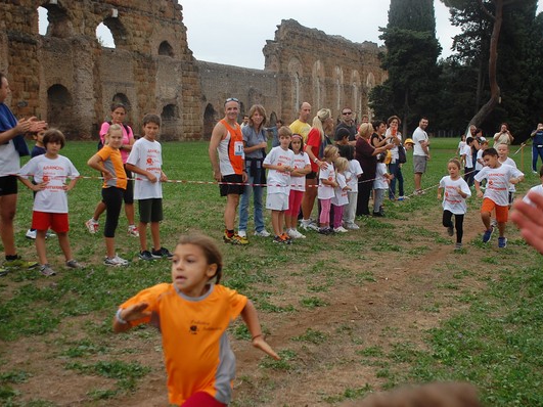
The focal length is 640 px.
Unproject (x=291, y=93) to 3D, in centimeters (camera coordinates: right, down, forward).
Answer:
(144, -772, 4519)

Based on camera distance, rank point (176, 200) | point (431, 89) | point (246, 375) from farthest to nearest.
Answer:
point (431, 89), point (176, 200), point (246, 375)

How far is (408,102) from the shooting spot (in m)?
42.5

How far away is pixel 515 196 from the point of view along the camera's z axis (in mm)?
15647

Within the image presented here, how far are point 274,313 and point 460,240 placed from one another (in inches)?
178

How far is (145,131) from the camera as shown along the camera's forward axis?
26.1ft

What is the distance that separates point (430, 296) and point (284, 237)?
287 cm

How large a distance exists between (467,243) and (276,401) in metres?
6.56

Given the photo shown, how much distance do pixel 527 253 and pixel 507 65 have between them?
3479 centimetres

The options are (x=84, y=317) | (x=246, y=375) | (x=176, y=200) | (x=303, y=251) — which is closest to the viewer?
(x=246, y=375)

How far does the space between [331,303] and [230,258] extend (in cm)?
202

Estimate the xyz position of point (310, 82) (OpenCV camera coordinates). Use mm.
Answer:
(2908, -9069, 48163)

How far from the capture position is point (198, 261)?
3.37 m

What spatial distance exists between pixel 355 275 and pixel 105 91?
2512 cm

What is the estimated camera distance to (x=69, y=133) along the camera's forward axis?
28.6 meters

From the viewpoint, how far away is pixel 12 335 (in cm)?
510

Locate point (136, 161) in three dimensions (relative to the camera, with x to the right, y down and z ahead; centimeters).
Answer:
(-165, -52, 787)

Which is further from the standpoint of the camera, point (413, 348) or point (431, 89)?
point (431, 89)

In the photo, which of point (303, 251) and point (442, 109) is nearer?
point (303, 251)

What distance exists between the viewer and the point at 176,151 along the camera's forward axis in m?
26.4

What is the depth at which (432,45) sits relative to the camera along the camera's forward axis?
137 ft

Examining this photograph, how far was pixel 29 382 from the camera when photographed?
14.2 feet

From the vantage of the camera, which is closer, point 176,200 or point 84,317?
point 84,317
